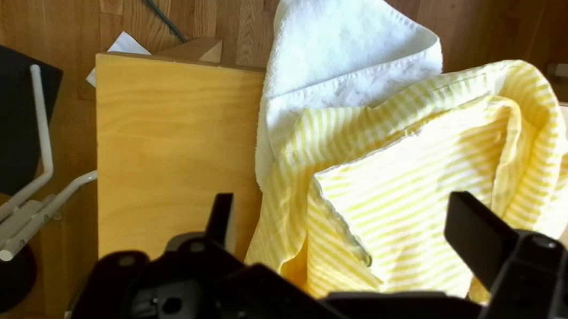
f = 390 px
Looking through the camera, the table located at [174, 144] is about 32.5 centimeters away.
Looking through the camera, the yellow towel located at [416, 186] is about 32.1 centimeters away.
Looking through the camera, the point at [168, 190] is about 33.7 centimeters away.
